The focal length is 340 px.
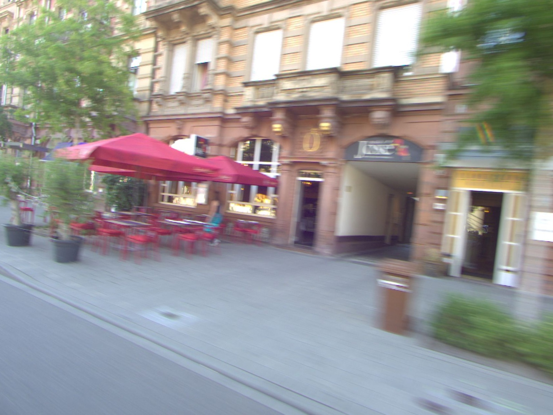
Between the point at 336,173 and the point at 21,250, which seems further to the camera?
the point at 336,173

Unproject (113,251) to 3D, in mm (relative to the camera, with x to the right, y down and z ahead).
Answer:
(-3781, 986, 7826)

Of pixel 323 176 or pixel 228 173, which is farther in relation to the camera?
pixel 323 176

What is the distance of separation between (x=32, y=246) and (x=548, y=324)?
957 centimetres

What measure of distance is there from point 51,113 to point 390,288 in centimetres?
980

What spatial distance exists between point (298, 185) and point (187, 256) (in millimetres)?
5447

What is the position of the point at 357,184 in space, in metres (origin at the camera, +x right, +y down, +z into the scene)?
(3.06, -0.82, 13.00)

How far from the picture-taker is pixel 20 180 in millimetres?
7263

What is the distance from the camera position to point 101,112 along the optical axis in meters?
10.5

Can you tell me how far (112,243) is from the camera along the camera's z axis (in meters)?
8.84

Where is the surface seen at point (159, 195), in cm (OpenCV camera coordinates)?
(-517, -52, 1505)

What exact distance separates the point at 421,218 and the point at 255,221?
567 cm

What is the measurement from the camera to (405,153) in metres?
10.1

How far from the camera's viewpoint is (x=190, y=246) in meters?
9.30

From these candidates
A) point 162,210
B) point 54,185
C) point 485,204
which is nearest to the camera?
point 54,185

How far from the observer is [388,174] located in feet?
41.9

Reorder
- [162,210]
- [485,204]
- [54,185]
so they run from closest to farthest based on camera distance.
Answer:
[54,185], [485,204], [162,210]

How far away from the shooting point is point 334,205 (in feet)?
36.1

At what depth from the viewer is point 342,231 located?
39.2 ft

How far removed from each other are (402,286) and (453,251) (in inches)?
243

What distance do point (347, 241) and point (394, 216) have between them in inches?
319

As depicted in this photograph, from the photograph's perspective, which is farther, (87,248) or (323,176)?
(323,176)

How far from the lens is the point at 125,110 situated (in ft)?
31.9
